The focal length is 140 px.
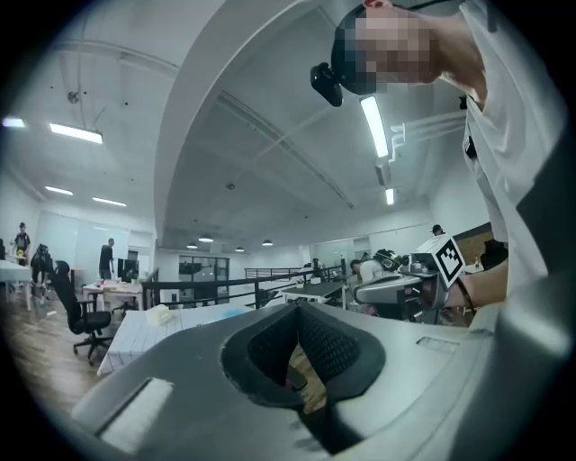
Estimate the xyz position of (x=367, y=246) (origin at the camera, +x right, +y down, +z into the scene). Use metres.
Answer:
(3.031, 0.537, 5.039)

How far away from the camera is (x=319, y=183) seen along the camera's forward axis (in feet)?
12.413

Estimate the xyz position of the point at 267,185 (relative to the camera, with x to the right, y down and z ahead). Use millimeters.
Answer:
(-694, -1390, 3806)

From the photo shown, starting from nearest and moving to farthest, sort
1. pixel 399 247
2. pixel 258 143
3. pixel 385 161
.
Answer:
1. pixel 385 161
2. pixel 258 143
3. pixel 399 247

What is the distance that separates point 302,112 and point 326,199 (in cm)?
336.2

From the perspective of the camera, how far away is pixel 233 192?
3976 millimetres

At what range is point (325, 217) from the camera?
19.809ft

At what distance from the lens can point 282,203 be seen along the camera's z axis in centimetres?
495.4

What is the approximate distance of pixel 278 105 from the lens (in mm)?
1583

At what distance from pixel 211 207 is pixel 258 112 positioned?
13.062 feet

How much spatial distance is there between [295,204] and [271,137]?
10.462 feet

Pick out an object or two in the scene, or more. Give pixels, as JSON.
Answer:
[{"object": "desk", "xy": [170, 325]}]

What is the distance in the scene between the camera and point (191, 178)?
304.1cm

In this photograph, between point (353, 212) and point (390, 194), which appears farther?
point (353, 212)

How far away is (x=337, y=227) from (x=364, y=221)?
114.4cm

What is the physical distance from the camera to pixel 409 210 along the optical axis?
4.086m

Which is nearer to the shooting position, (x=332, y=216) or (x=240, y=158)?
(x=240, y=158)

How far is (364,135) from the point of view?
2.099 meters
